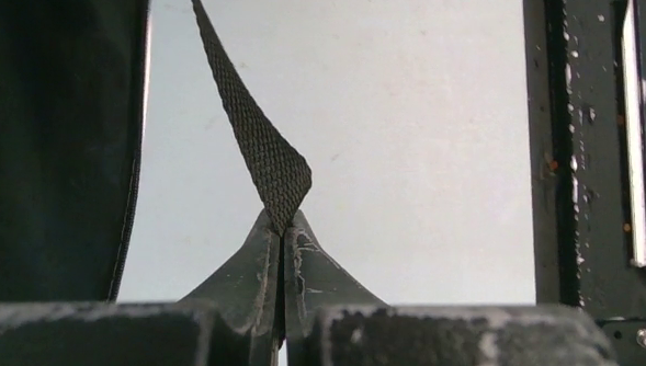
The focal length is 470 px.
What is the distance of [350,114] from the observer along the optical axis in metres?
0.415

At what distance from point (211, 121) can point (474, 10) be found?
25.1 cm

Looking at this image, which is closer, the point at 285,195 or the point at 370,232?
the point at 285,195

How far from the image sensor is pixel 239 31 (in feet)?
1.344

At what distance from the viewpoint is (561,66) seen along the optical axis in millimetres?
420

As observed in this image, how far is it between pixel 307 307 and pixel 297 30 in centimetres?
36.9

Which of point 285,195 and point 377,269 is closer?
point 285,195

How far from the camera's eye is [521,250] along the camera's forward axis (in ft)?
1.387

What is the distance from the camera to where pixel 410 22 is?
0.414 m

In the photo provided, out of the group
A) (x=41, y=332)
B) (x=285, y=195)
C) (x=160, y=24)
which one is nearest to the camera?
(x=41, y=332)

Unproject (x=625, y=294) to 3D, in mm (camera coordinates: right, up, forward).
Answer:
(257, -94, 424)

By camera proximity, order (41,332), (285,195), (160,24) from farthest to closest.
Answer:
(160,24)
(285,195)
(41,332)

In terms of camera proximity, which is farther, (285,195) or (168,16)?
(168,16)

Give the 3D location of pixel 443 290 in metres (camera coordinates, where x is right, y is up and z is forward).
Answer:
(0.103, -0.093, 0.420)

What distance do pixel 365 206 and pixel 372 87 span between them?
0.105 meters

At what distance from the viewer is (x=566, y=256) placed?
425 millimetres

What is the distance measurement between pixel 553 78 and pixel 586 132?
0.178 feet

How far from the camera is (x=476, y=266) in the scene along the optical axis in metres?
0.421

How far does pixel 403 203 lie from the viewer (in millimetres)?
418

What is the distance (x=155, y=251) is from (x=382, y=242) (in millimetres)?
201

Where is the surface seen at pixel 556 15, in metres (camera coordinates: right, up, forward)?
(0.203, 0.147, 0.419)

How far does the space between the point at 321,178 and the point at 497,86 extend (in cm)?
17.3

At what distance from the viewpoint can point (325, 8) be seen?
1.350 feet
